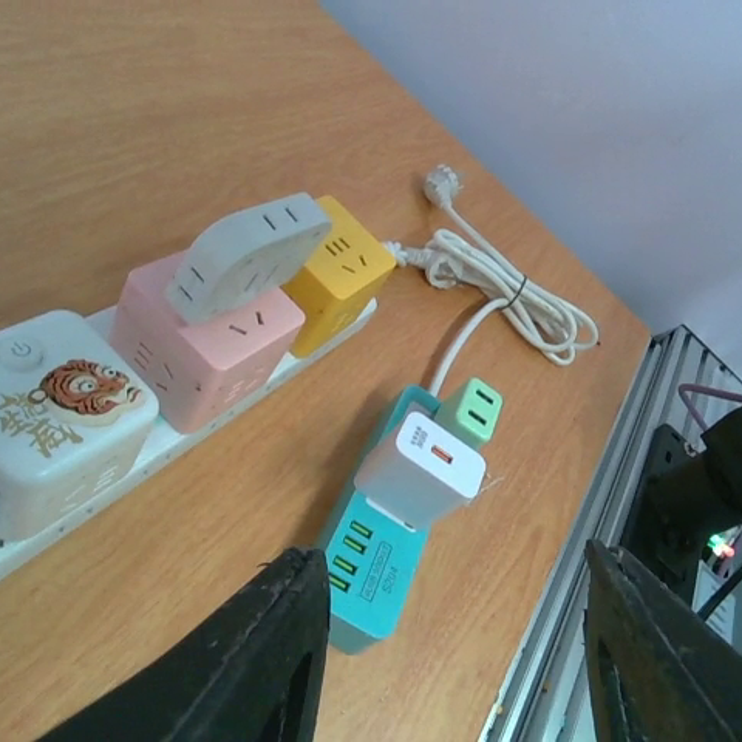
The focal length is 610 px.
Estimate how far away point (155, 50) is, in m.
0.48
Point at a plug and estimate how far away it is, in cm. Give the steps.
Position in the image: (467, 413)
Edges: (451, 395), (495, 427)
Size in the image = sqrt((495 - 451)^2 + (427 - 395)^2) = 54 px
Actual size: about 3.2 cm
Distance from the camera = focal length * actual size / size in the image = 610 * 3.2 / 54 = 36.1 cm
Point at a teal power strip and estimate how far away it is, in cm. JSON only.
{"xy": [371, 552], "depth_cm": 30.9}
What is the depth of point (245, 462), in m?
0.33
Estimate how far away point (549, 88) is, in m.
0.68
